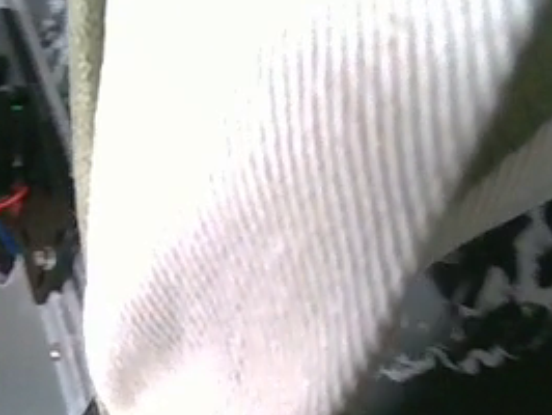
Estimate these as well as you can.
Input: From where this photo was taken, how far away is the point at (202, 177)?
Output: about 0.072 m
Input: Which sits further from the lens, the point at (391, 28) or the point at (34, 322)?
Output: the point at (34, 322)
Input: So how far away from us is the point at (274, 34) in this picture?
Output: about 0.068 m
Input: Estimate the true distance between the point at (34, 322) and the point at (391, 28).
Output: about 0.443 m
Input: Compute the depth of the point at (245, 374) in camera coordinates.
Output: about 0.073 m
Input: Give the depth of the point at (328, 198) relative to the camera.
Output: about 0.067 m
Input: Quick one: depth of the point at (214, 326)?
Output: about 0.075 m
